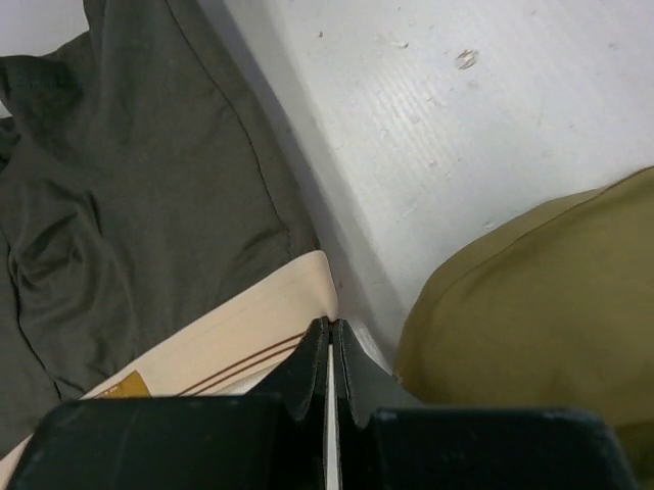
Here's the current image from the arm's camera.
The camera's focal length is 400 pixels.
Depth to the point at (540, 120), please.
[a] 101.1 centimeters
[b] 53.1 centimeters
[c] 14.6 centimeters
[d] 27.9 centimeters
[c]
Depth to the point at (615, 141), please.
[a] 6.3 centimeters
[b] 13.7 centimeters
[b]
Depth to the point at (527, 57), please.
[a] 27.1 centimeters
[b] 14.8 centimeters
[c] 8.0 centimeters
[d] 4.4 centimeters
[b]
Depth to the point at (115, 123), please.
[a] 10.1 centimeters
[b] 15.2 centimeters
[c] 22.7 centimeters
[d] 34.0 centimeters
[c]
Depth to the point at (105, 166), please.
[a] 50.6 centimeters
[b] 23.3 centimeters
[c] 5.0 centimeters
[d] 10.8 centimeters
[b]
